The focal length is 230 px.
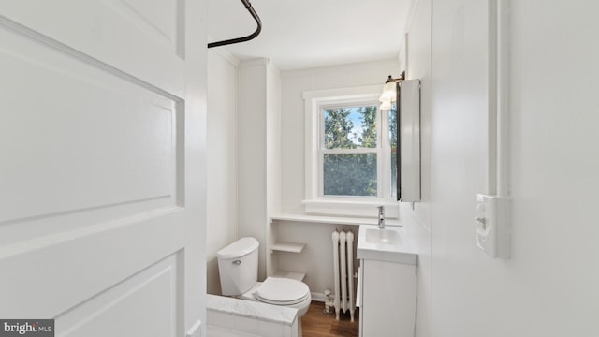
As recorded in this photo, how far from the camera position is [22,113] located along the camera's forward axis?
12.0 inches

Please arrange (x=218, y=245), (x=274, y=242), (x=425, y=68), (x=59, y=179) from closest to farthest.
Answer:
(x=59, y=179) → (x=425, y=68) → (x=218, y=245) → (x=274, y=242)

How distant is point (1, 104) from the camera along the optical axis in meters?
0.28

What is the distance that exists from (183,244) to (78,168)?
33 cm

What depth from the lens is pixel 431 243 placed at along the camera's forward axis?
1071 mm

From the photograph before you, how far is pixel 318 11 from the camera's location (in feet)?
5.59

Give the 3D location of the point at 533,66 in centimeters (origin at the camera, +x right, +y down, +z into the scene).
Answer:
(42, -18, 43)

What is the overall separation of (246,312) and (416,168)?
1.43 m

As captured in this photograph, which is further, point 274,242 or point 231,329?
point 274,242

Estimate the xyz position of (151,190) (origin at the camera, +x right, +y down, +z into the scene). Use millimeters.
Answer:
(-336, 50, 532)

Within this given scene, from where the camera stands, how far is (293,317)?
1.51 m

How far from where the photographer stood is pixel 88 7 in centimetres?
39

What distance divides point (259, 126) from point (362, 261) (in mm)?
1628

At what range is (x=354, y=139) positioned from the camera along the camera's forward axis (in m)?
2.68

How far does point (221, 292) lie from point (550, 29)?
2.49m

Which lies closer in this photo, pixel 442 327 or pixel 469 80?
pixel 469 80

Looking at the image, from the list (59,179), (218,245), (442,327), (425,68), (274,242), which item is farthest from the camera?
(274,242)

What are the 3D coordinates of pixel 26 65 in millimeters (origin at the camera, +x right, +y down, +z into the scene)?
(-360, -136, 309)

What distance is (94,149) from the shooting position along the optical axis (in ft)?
1.33

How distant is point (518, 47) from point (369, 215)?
2.14 meters

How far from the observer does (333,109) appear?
108 inches

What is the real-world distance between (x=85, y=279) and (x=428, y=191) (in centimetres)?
128

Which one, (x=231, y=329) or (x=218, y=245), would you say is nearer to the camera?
(x=231, y=329)
